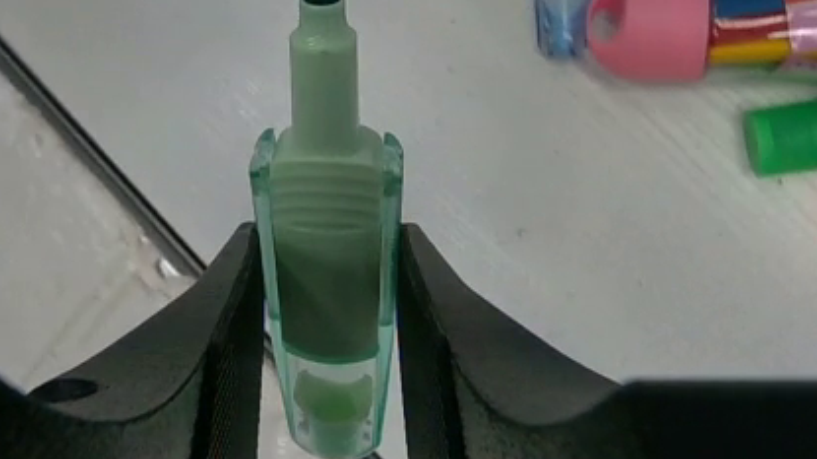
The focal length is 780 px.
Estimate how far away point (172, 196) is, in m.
0.369
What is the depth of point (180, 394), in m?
0.072
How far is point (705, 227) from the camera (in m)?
0.306
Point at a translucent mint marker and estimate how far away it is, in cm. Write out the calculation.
Location: (327, 182)
Edges: (254, 206), (398, 213)
Span in the image = √((398 − 254)² + (213 − 206)²) = 144 px
Actual span ≈ 2.4 cm
Depth = focal length × actual span / span in the image = 780 × 2.4 / 144 = 13.0 cm
